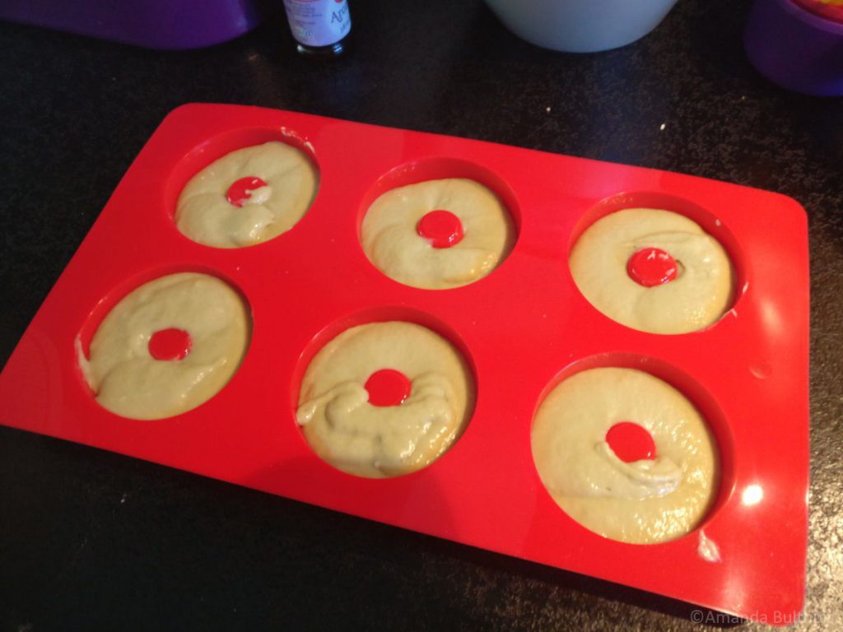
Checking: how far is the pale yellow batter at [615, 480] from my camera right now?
301 mm

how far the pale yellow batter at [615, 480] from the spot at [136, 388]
179 mm

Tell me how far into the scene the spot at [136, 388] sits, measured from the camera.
335 mm

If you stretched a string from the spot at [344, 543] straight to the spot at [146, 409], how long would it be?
90 mm

